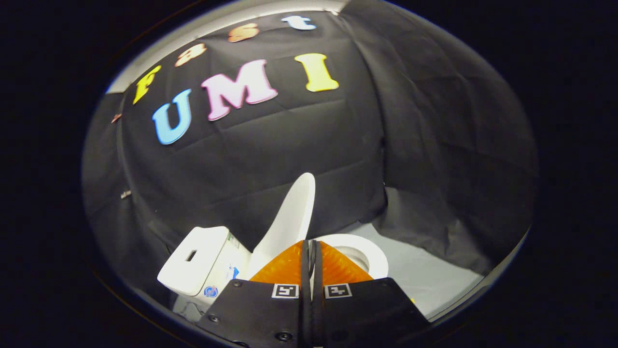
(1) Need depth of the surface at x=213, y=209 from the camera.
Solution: 72.1 centimeters.
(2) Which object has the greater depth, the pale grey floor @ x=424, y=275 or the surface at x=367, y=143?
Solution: The surface at x=367, y=143.
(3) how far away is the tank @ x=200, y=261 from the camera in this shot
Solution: 28.6 centimeters.
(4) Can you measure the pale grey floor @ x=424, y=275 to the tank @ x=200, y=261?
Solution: 89.4 centimeters.
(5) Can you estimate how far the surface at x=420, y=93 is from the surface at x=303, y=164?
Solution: 71.1 centimeters.
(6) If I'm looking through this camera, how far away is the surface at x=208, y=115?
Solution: 57.2 centimeters.
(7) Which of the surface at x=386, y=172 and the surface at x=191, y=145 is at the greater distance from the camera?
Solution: The surface at x=386, y=172.
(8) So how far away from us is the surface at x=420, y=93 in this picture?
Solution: 49.5 centimeters.
